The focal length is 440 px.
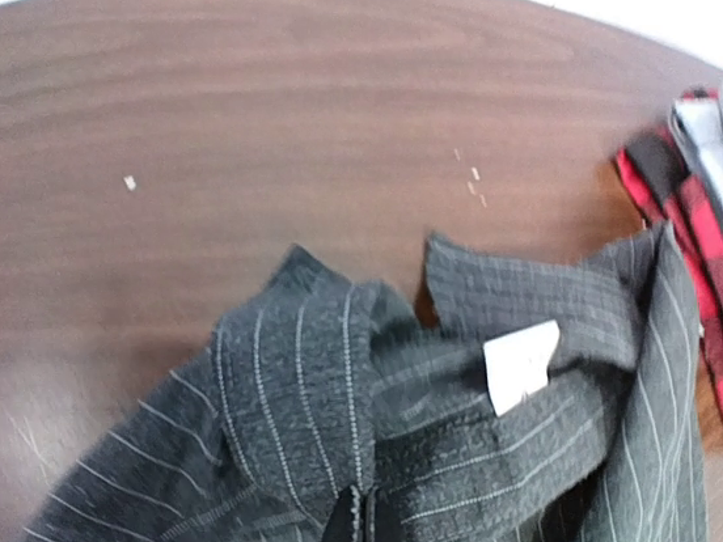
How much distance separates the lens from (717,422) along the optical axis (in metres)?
0.18

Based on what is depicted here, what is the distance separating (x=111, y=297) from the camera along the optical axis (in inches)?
5.33

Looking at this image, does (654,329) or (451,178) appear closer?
(654,329)

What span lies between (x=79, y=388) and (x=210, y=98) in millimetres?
124

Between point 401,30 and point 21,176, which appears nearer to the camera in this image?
point 21,176

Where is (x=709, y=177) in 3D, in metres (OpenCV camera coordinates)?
(0.183, -0.050, 0.179)

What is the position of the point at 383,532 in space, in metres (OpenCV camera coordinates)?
(0.004, 0.048, 0.071)

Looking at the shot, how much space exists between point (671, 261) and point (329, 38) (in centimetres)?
18.3

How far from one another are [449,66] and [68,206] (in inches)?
7.37

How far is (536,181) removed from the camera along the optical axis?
0.643ft

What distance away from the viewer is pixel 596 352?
0.14 metres

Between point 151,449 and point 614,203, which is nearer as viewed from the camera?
point 151,449

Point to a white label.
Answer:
(521,361)

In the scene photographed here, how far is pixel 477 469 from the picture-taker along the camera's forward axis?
0.12 m

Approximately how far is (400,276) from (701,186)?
0.17 m

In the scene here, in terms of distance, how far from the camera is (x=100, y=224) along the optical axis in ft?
0.46

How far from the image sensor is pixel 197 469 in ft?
0.39

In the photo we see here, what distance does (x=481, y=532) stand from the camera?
112mm
